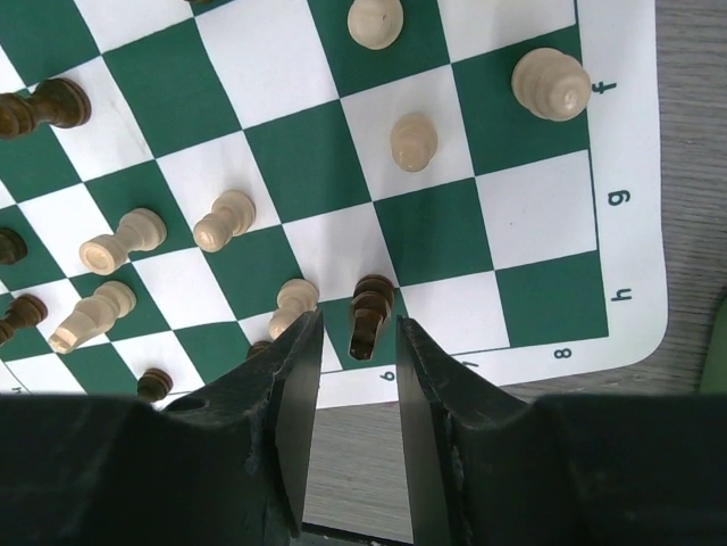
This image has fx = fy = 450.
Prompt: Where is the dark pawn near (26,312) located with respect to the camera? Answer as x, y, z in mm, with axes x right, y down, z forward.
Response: (-158, 19, 205)

